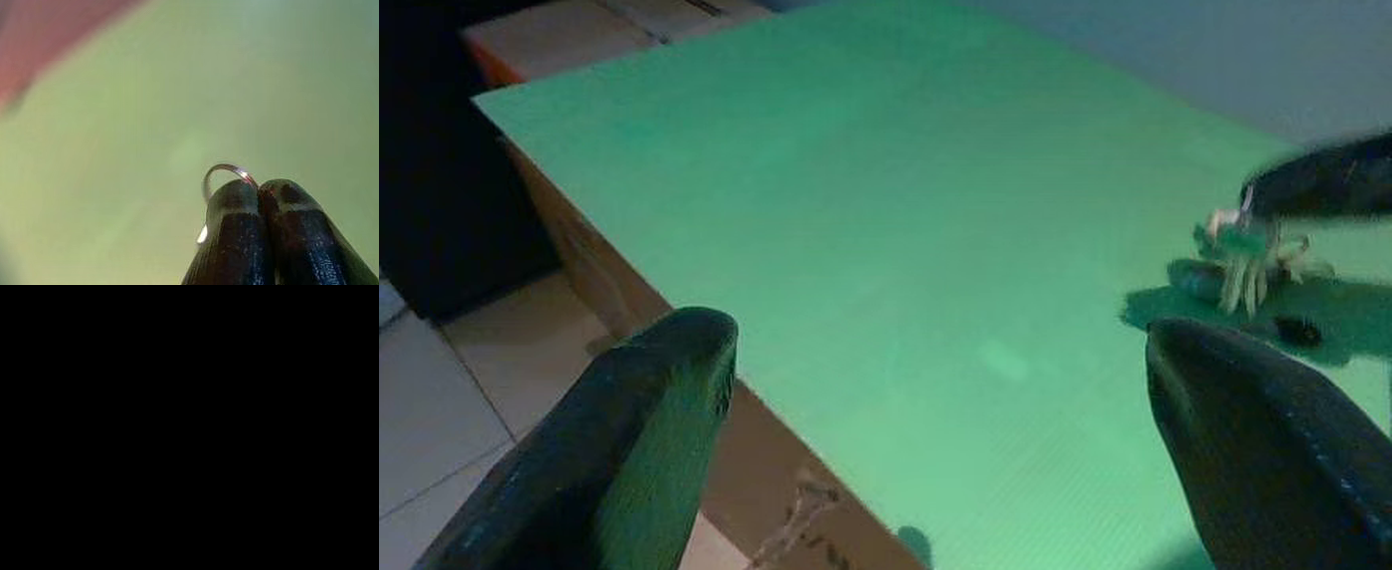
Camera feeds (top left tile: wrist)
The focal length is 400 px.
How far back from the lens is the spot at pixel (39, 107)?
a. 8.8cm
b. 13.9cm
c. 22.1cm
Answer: c.
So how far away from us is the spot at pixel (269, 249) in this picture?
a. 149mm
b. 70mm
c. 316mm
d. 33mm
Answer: b.
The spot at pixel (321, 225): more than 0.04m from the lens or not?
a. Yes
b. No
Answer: a.
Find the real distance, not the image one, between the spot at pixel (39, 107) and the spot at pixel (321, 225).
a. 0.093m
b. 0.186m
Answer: b.
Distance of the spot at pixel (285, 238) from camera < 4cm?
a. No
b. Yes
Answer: a.
